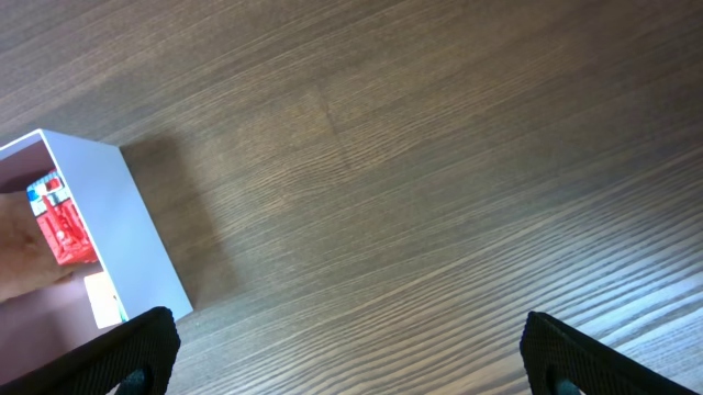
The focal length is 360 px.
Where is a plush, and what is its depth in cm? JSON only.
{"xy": [30, 269], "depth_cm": 31.1}
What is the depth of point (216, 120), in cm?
37.0
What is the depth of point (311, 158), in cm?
36.4
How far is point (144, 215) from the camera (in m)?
0.363
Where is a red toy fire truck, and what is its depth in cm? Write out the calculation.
Position in the image: (64, 232)
Opposite edges: (41, 179), (77, 262)
Apparent size = sqrt((77 - 41)^2 + (262 - 179)^2) = 90 px
Actual size: about 7.7 cm
Distance from the camera = focal length * actual size / apparent size = 360 * 7.7 / 90 = 30.8 cm
